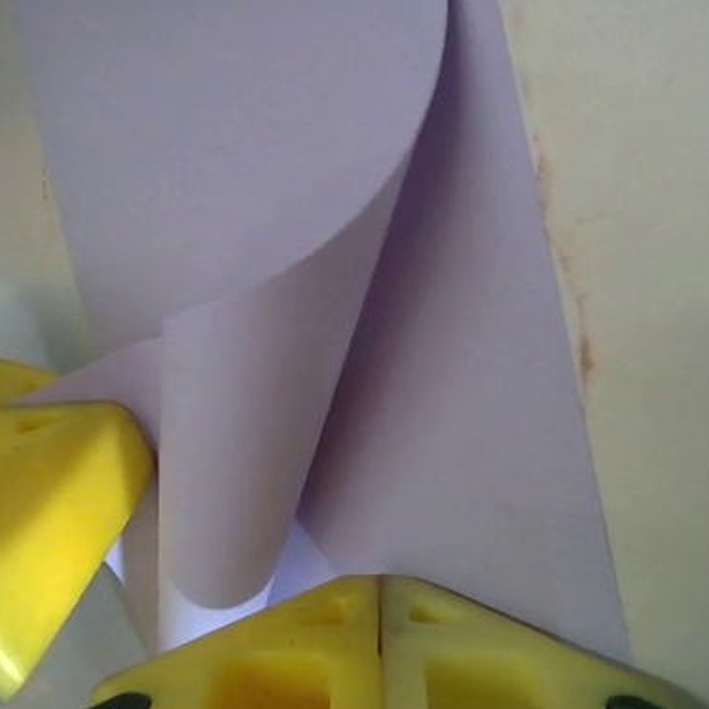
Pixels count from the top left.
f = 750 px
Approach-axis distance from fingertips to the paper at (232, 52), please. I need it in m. 0.031
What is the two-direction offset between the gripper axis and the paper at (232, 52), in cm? left by 1.9 and up by 6.3
